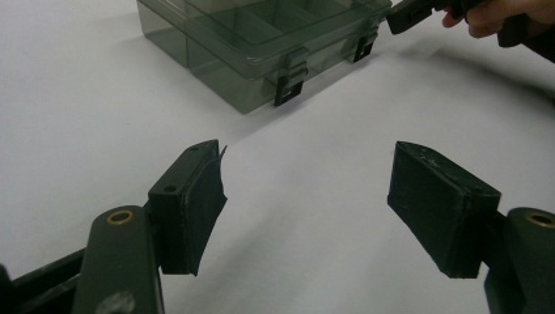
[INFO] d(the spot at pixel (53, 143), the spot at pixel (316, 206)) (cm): 15.4
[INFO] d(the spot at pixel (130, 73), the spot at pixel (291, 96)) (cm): 12.0
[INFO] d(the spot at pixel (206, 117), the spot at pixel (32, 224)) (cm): 10.9
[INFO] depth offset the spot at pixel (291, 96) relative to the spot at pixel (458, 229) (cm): 14.1
